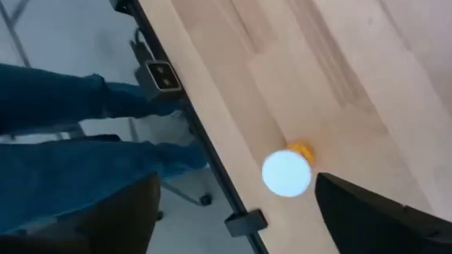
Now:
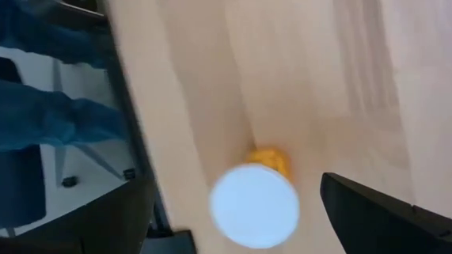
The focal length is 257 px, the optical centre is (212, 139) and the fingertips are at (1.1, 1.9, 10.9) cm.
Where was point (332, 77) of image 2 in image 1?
[322, 86]
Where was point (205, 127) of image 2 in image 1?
[253, 137]
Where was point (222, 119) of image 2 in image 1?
[262, 130]
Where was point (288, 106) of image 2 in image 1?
[301, 112]
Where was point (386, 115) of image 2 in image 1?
[362, 103]
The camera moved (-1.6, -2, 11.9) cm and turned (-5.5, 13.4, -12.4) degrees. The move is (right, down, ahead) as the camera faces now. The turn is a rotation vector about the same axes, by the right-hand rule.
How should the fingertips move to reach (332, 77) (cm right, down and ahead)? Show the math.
Match in image 1: (322, 86)
Lens distortion: small
Corrected for the turn = (322, 86) rotated by (5.5, -13.4, 12.4) degrees = (269, 82)
Parallax in x = 269 - 332 = -63 px
Pixels from centre = 269 - 212 = 57 px
Depth = (focal length * move right - pixels from centre * move ahead) / parallax = (257 * (-1.6) - 57 * 11.9) / (-63) = (-411.2 - 678.3) / (-63) = -1089.5 / (-63) = 17.3 cm
Right of the camera = (x - centre x) * depth / focal length = (332 - 212) * 17.3 / 257 = 8.1 cm
Down from the camera = (y - centre y) * depth / focal length = (77 - 139) * 17.3 / 257 = -4.2 cm
From the fingertips = (right, down, depth) - fingertips = (8.1, -4.2, 17.3) - (1.1, 1.9, 10.9) = (7.0, -6.1, 6.4) cm
Would the fingertips close on that exact spot? no
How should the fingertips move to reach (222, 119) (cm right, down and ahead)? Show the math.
Match in image 1: (262, 130)
Lens distortion: small
Corrected for the turn = (262, 130) rotated by (5.5, -13.4, 12.4) degrees = (205, 110)
Parallax in x = 205 - 222 = -17 px
Pixels from centre = 205 - 212 = -7 px
Depth = (focal length * move right - pixels from centre * move ahead) / parallax = (257 * (-1.6) - (-7) * 11.9) / (-17) = (-411.2 - (-83.3)) / (-17) = -327.9 / (-17) = 19.3 cm
Right of the camera = (x - centre x) * depth / focal length = (222 - 212) * 19.3 / 257 = 0.8 cm
Down from the camera = (y - centre y) * depth / focal length = (119 - 139) * 19.3 / 257 = -1.5 cm
From the fingertips = (right, down, depth) - fingertips = (0.8, -1.5, 19.3) - (1.1, 1.9, 10.9) = (-0.3, -3.4, 8.4) cm
Would the fingertips close on that exact spot? no
